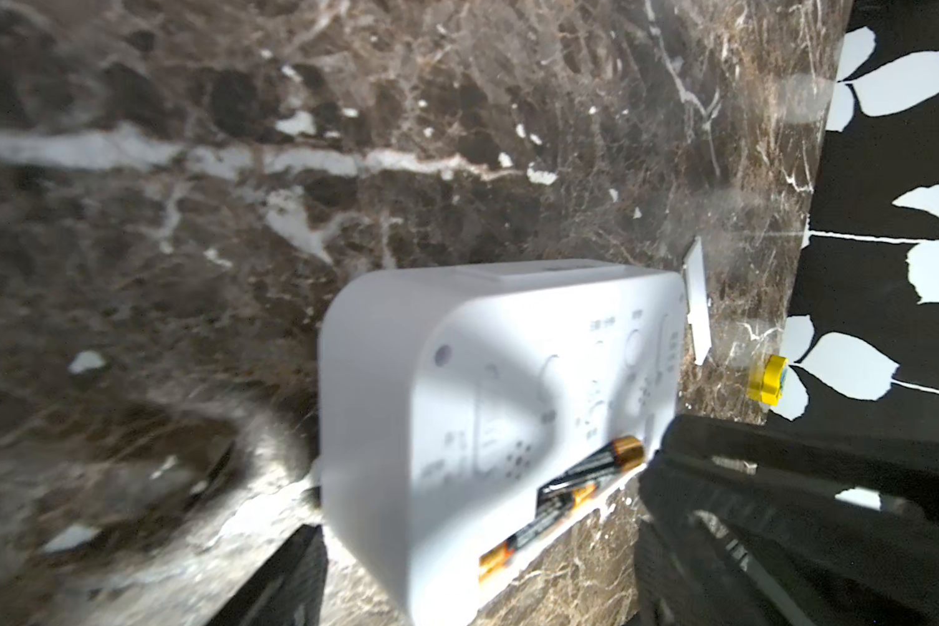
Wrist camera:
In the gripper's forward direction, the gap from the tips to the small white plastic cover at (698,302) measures 0.214 meters.
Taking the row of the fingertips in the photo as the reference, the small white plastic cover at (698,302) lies above it.
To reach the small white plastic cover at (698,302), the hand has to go right.
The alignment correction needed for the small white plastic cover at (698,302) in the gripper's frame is 0.166 meters right and 0.051 meters down.
